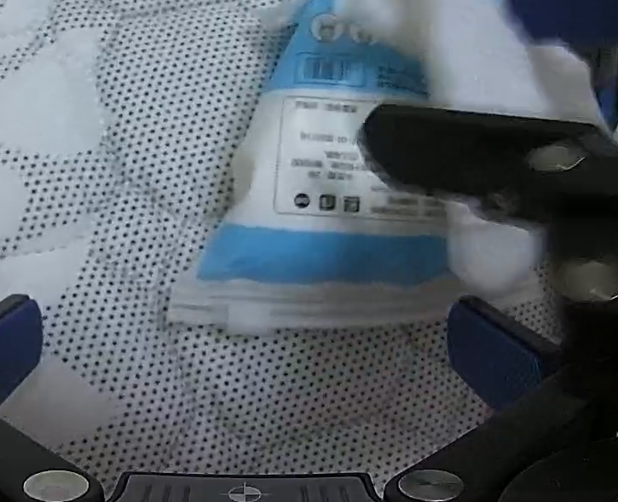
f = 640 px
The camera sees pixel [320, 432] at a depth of 18.5 cm.
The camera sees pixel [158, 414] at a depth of 17.1 cm.
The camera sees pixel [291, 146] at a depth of 15.9 cm.
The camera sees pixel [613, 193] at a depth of 8.2 cm.
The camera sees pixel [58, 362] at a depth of 16.4 cm.
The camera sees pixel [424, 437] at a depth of 19.2 cm.
